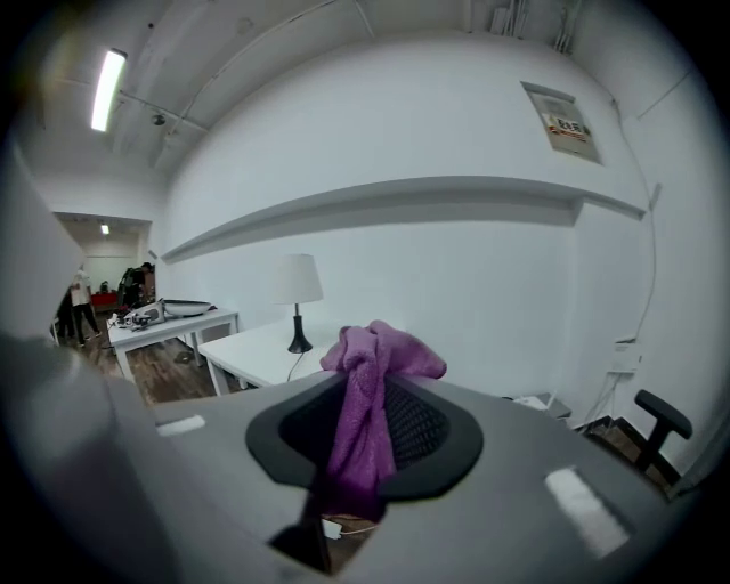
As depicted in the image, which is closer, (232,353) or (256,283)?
(232,353)

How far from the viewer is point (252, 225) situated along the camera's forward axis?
1140 millimetres

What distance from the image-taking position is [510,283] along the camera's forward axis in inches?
26.56

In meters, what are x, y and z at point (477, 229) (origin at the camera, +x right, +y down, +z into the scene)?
(0.509, -0.269, 0.703)

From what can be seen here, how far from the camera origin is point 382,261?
85.7cm

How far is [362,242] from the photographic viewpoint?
2.901ft

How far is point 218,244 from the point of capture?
1297 millimetres

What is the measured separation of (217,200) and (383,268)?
1515 mm

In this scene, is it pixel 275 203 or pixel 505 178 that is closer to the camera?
pixel 505 178

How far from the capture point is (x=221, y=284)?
1.30m

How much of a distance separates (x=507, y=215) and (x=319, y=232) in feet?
3.26

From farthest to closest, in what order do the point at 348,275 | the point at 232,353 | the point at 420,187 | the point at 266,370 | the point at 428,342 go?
the point at 348,275 > the point at 428,342 > the point at 420,187 > the point at 232,353 > the point at 266,370

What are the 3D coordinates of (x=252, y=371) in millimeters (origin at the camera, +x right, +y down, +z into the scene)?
(-347, 252, 428)

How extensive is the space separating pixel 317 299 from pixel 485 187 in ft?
2.87

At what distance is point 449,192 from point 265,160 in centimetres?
118.7

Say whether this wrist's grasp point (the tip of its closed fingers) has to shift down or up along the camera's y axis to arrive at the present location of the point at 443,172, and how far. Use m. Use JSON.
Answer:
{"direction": "up", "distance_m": 0.534}

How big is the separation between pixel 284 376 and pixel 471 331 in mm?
802

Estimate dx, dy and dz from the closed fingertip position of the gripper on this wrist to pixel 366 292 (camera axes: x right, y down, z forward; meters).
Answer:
(-0.002, -0.025, 0.788)

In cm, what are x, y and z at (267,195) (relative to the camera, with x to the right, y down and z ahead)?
(-62.3, -56.7, 89.8)

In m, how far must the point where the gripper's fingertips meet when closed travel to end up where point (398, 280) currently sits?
0.75

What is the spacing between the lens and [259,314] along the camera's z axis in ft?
3.80

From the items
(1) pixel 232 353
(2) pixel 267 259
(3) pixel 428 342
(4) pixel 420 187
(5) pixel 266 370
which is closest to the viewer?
(5) pixel 266 370

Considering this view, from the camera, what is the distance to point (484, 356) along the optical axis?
0.73 m

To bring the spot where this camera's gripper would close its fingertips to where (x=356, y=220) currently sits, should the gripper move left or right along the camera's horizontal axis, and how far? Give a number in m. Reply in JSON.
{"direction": "left", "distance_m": 0.057}

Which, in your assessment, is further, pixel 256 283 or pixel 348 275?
pixel 256 283

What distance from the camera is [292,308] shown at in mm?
1056

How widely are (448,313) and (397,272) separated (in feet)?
1.05
